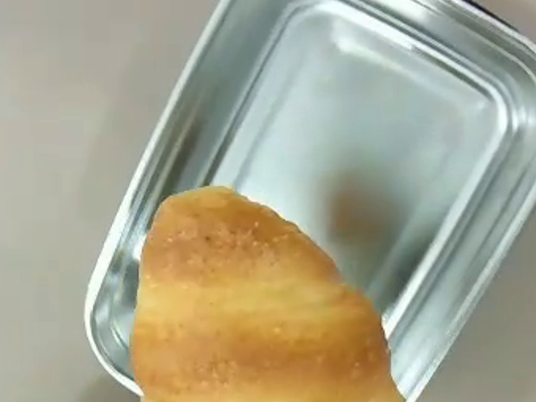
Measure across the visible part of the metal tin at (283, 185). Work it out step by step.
Physical span ≈ 12.7 cm
Endpoints: (159, 121), (482, 289)
Apparent span = √((482 - 159)² + (289 - 121)²) = 364 px
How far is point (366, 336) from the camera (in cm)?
9.5
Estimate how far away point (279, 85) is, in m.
0.234
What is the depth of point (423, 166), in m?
0.234
